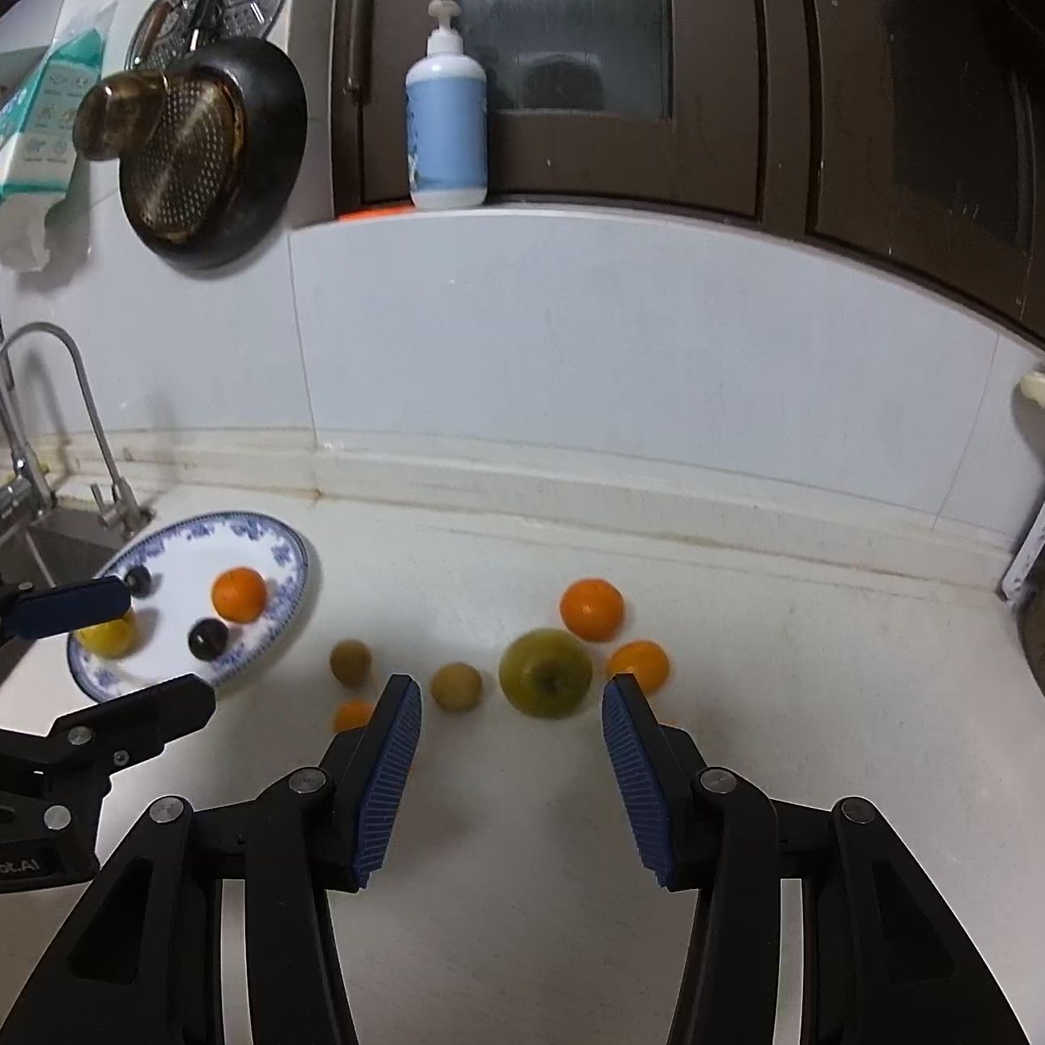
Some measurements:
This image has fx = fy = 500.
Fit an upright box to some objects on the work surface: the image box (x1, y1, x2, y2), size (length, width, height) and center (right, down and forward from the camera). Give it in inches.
- green round fruit: [498, 629, 593, 718], [1.8, 1.3, 1.8], [0.5, 3.3, 9.9] in

